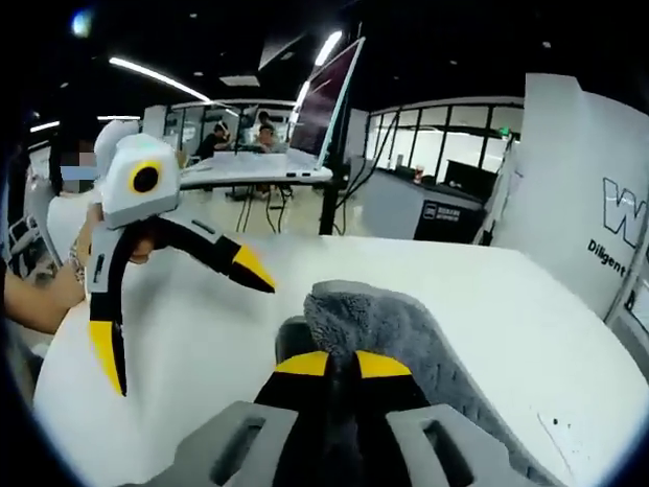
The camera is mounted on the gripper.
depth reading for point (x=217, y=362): 6 in.
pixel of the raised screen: (x=325, y=94)
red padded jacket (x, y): Red padded jacket not visible.
